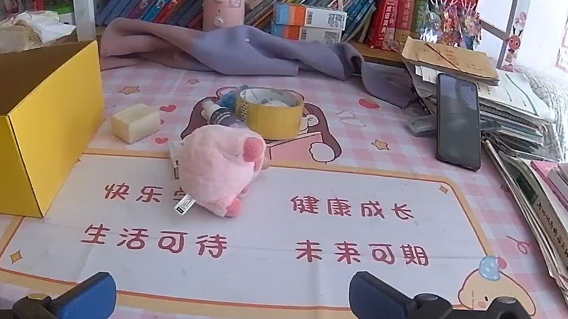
open gripper how much for the white block at (137, 121)? (Unit: mm) Answer in JSON.
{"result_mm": 66}
width of the pink plush toy at (220, 161)? (Unit: mm) Answer in JSON.
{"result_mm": 72}
The white block at (137, 121) or the pink plush toy at (220, 161): which one is nearer the camera? Answer in JSON.
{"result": "pink plush toy"}
